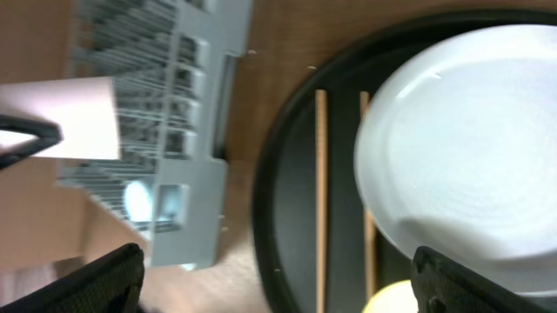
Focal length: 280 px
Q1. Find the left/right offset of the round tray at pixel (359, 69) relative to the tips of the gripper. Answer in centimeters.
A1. right: 8.3 centimeters

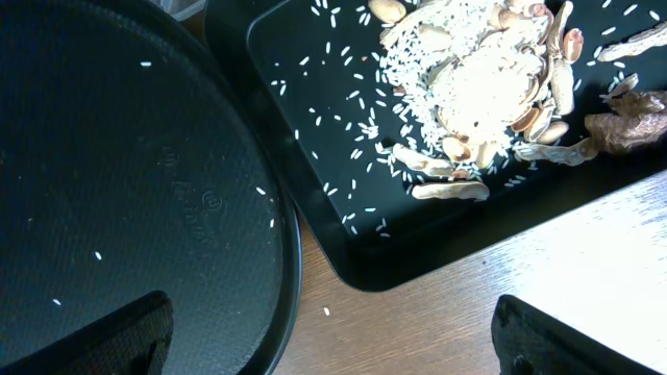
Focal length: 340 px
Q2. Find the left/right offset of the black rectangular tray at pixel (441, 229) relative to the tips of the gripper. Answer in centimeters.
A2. right: 7.2 centimeters

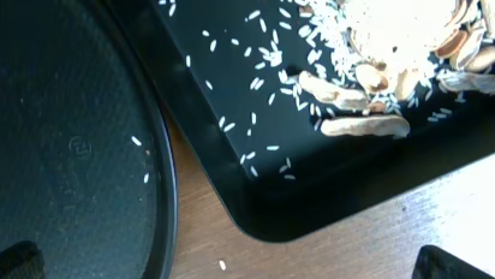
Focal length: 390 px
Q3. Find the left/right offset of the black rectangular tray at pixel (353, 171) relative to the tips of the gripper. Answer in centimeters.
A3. right: 7.2 centimeters

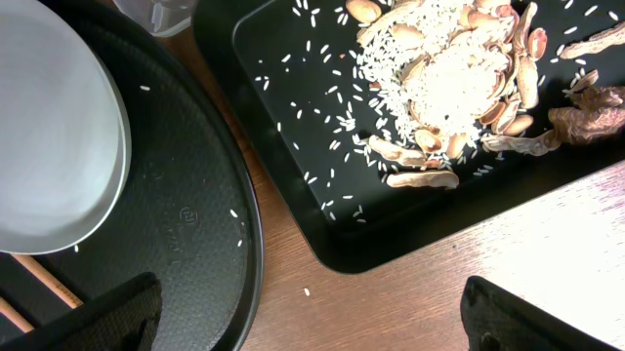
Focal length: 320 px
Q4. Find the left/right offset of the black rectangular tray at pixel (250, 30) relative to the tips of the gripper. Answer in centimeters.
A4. left: 4.0 centimeters

